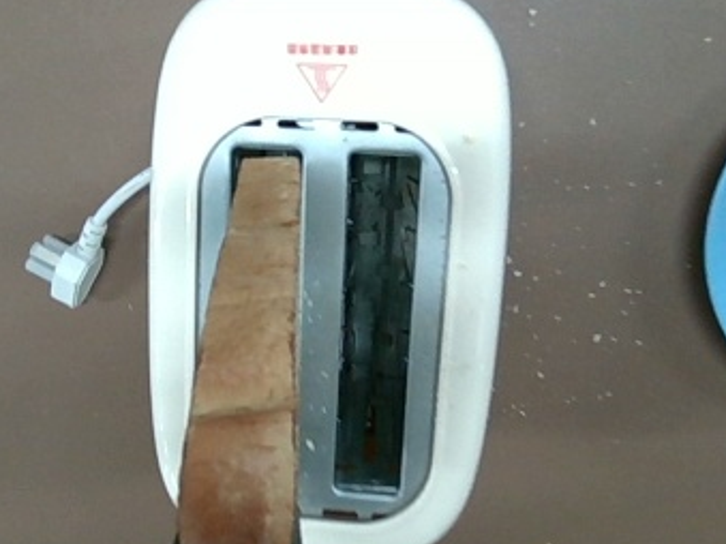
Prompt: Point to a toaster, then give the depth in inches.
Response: (482, 161), 11.2 in

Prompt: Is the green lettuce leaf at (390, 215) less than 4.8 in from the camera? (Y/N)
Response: I don't see the green lettuce leaf anywhere in the frame.

